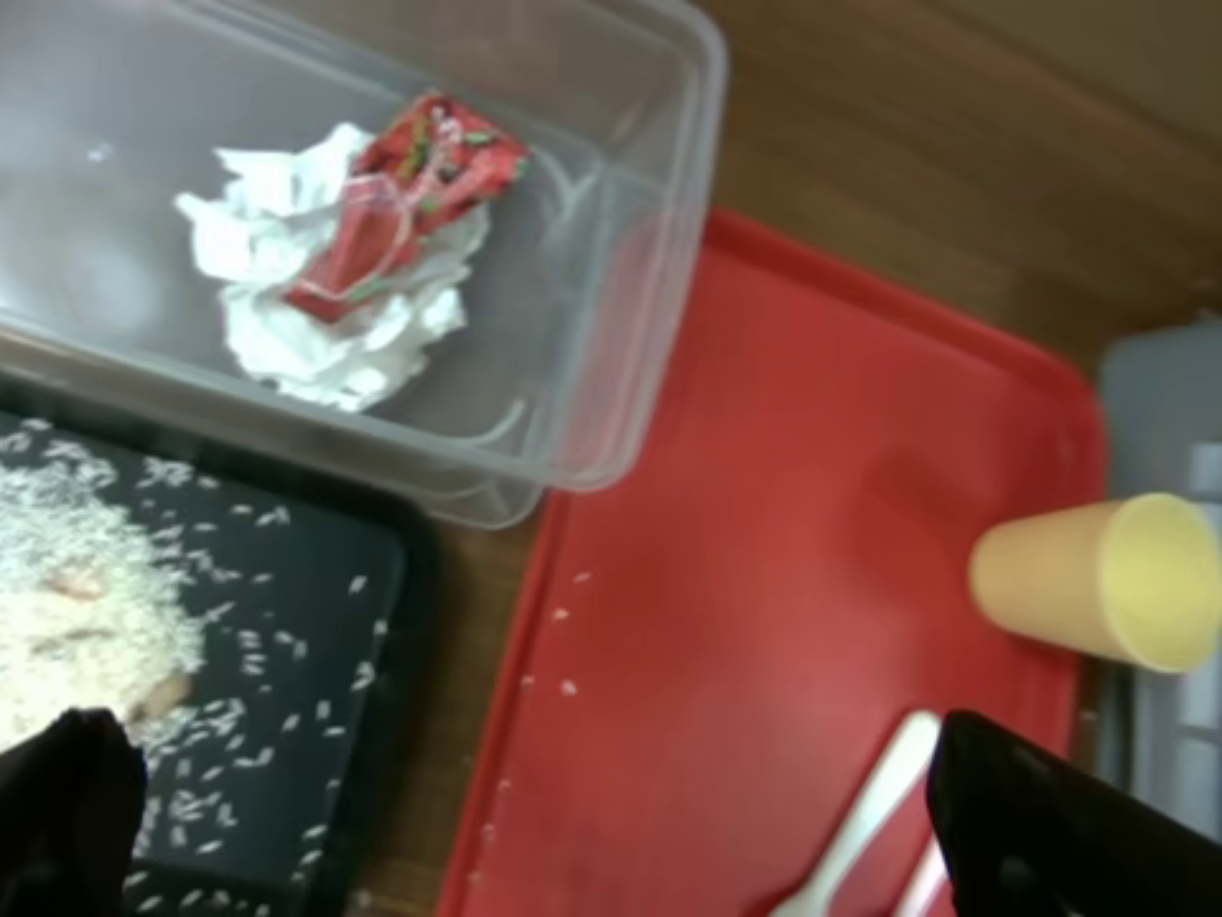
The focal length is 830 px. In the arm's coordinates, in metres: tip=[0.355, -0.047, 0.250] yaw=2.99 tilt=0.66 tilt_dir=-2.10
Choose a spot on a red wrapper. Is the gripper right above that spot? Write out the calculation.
Red wrapper: at (441, 164)
Where the gripper would land: (358, 632)
Gap right in the picture ~ 0.024 m
Gap up in the picture ~ 0.197 m
Picture right, in the arm's axes = (cos(yaw), sin(yaw)) = (cos(2.99), sin(2.99)) = (-0.989, 0.151)
Picture up, in the arm's axes = (-sin(yaw), cos(yaw)) = (-0.151, -0.989)
Move = gap right * picture right + gap up * picture up = 0.024 * (-0.989, 0.151) + 0.197 * (-0.151, -0.989) = (-0.053, -0.191) m
Target = tip + move = (0.355, -0.047) + (-0.053, -0.191) = (0.302, -0.238) m
Distance to move = sqrt((-0.053)**2 + (-0.191)**2) = 0.198 m
Lined up (within 0.02 m)? 0.198 >= 0.02, so no
